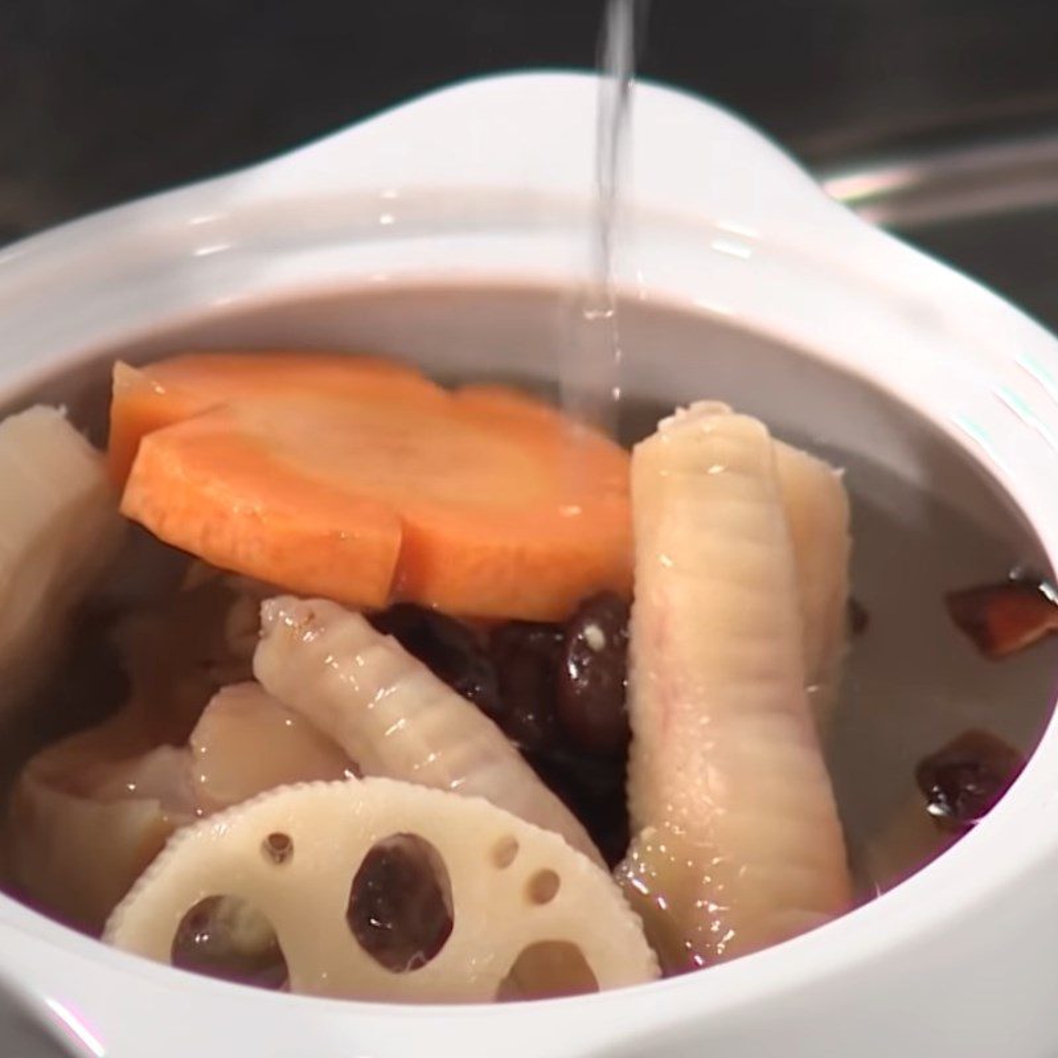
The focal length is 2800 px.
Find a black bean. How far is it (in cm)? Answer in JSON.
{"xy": [595, 675], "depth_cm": 28.4}
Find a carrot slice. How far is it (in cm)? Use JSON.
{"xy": [372, 484], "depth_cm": 30.1}
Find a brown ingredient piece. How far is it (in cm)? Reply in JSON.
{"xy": [967, 778], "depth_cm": 28.6}
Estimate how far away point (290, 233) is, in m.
0.338
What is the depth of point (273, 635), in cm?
28.1
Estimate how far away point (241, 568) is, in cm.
29.2
